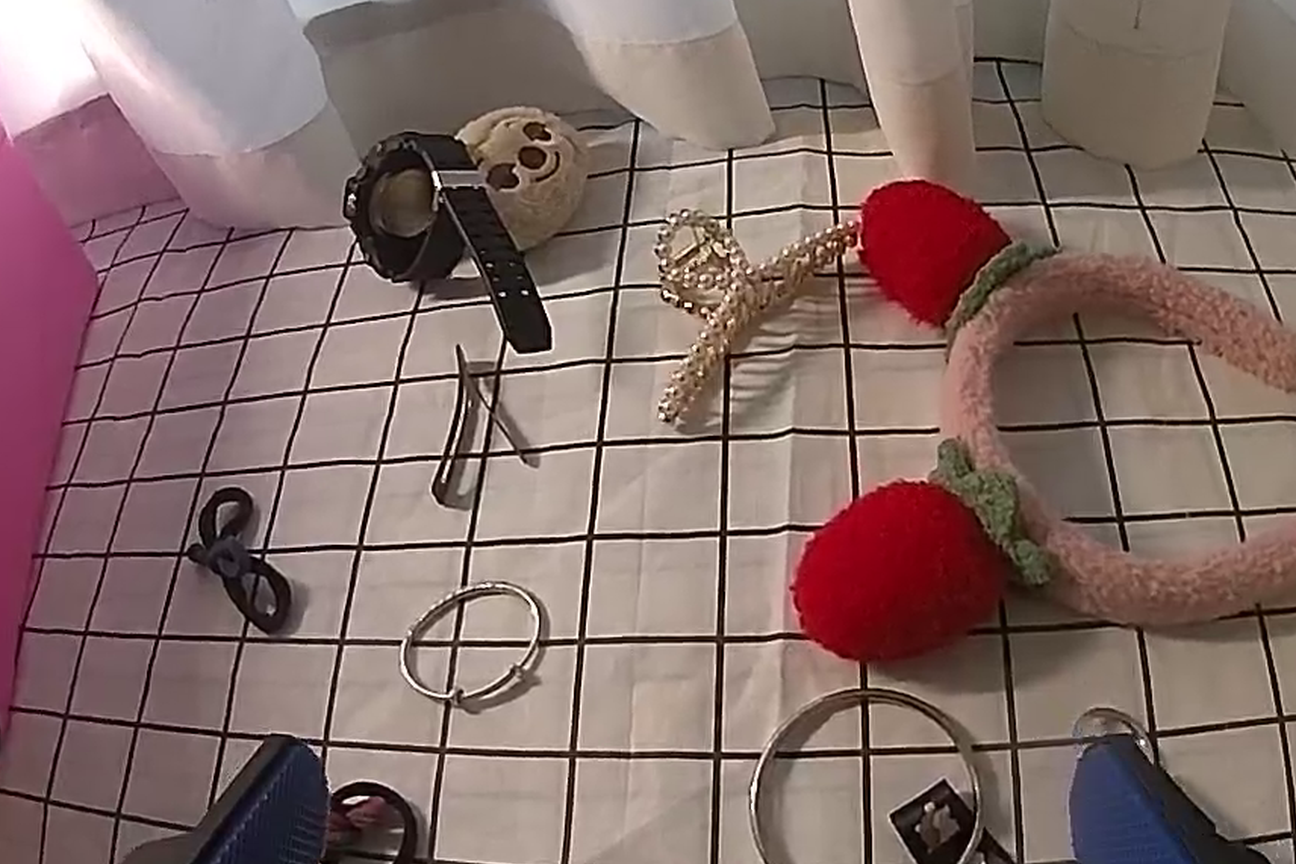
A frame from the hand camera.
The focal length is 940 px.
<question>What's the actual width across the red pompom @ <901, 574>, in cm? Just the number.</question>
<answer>6.2</answer>
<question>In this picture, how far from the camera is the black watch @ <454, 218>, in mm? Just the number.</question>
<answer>350</answer>
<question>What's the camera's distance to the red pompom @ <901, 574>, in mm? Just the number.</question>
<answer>272</answer>
